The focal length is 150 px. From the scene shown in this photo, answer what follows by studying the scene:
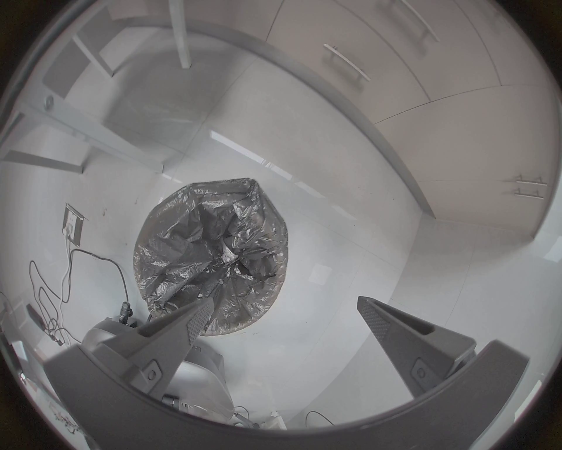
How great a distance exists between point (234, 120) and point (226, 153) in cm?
11.2

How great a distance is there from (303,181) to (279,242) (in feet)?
1.09

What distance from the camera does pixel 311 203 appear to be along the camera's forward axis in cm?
51.6

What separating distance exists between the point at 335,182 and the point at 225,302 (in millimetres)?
516

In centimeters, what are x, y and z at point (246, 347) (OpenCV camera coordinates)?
(-14.1, 49.1, 50.0)

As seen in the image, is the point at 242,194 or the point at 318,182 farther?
the point at 318,182

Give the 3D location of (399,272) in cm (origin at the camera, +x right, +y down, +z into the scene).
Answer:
(76.4, 30.6, 80.0)

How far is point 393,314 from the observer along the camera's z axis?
0.195 ft

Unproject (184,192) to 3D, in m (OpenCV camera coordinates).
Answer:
(-0.124, -0.042, 0.171)

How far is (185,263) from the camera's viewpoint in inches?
8.64

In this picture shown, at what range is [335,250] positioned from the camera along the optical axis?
1.907 feet

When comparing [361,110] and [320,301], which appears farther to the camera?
[320,301]

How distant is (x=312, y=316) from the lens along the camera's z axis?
594mm

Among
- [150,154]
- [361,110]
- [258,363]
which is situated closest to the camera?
[150,154]

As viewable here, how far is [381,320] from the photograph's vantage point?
0.06m

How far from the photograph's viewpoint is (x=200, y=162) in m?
0.38

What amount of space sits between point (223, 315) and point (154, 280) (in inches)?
4.92

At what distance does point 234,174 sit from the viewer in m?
0.42

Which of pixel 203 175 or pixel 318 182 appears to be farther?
pixel 318 182

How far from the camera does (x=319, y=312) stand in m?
0.60

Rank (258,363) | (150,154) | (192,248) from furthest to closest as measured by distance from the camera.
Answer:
(258,363) → (150,154) → (192,248)

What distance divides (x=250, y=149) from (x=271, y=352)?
0.80 meters

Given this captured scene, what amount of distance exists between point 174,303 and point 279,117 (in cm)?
56.5
